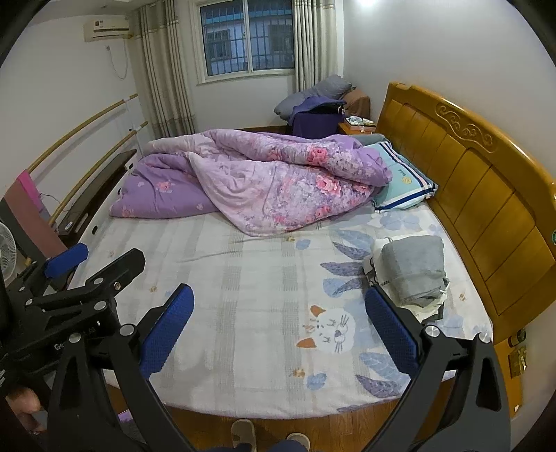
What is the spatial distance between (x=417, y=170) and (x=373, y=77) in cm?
137.5

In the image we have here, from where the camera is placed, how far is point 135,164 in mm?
2199

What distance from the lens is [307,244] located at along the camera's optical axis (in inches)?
35.65

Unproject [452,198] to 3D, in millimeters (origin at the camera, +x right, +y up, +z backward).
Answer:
(880, 146, -800)

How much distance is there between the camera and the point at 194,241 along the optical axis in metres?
0.947

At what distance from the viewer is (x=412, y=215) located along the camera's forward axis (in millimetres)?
967

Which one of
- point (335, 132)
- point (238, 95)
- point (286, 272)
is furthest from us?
point (238, 95)

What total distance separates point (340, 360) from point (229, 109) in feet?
11.099

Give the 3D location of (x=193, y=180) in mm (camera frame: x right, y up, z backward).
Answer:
(-481, 265, -1138)

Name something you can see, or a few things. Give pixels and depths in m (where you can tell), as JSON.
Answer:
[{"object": "pillow", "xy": [400, 184], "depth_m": 1.023}, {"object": "headboard", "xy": [487, 194]}]

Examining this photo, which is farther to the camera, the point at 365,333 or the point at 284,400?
the point at 365,333

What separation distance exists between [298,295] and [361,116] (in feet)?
6.871

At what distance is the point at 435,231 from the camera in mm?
872

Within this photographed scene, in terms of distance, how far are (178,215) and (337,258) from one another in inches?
32.23

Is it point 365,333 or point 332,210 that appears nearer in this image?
point 365,333

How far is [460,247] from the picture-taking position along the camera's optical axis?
0.745 meters

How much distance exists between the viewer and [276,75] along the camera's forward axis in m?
2.572

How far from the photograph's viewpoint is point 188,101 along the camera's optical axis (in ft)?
8.794
